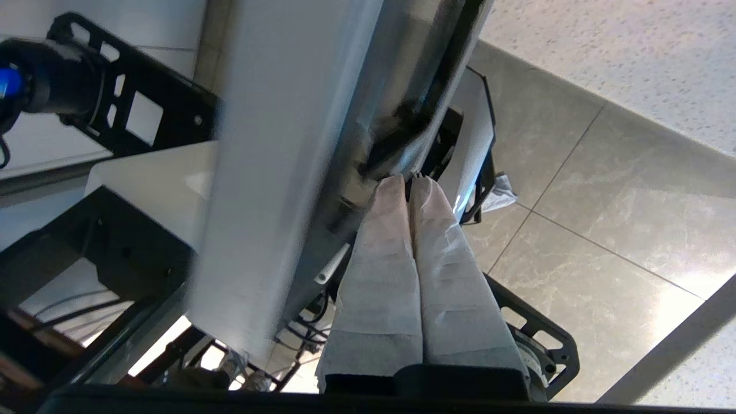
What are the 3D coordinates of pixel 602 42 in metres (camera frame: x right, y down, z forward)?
(0.187, -0.133, 0.295)

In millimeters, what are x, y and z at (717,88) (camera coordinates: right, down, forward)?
(271, -94, 287)

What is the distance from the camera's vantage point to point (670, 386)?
0.377 m

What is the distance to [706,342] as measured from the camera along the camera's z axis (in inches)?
13.91

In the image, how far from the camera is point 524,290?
115.2cm

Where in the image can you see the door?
(270, 172)

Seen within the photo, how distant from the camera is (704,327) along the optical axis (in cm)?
35.5

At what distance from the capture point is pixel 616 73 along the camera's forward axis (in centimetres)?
30.0

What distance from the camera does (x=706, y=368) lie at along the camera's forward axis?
1.187ft

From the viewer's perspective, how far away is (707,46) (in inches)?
10.99

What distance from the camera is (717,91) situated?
0.943ft
